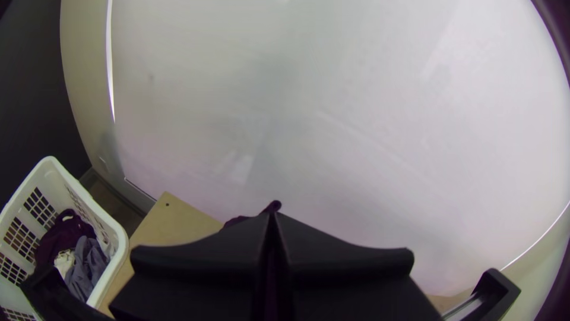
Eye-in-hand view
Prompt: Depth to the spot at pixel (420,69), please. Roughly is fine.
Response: ~222 millimeters

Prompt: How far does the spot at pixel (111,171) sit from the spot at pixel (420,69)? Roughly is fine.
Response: ~1225 millimeters

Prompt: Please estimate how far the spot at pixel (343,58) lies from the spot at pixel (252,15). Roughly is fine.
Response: ~156 millimeters

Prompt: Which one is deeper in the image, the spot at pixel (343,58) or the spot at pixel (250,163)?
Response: the spot at pixel (250,163)

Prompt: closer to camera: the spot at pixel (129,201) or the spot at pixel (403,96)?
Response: the spot at pixel (403,96)

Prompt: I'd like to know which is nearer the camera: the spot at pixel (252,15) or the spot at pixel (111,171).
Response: the spot at pixel (252,15)

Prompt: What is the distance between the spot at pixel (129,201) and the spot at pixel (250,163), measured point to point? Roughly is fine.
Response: ~966 millimeters

